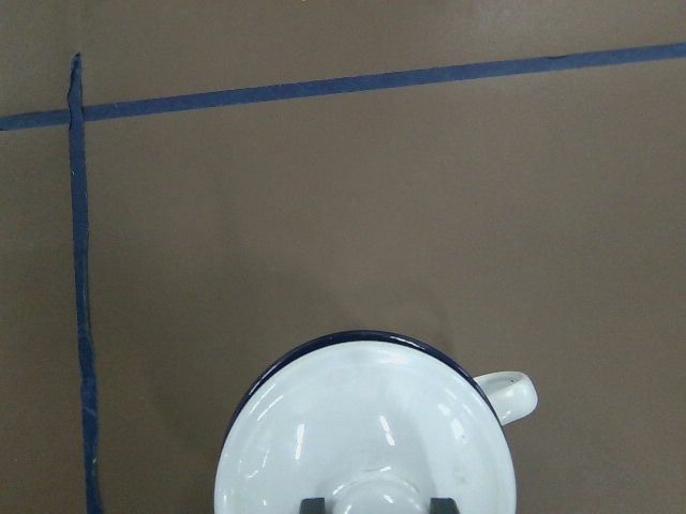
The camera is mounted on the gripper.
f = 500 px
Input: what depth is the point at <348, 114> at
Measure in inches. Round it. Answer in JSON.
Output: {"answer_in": 12}
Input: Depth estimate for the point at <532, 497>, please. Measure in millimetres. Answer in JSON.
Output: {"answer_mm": 285}
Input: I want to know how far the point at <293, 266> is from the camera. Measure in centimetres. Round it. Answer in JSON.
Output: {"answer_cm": 30}
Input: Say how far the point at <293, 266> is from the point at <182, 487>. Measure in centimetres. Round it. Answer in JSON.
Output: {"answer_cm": 14}
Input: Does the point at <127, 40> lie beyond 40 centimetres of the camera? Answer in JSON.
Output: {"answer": false}
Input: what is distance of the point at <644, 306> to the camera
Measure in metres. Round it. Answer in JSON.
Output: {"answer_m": 0.30}
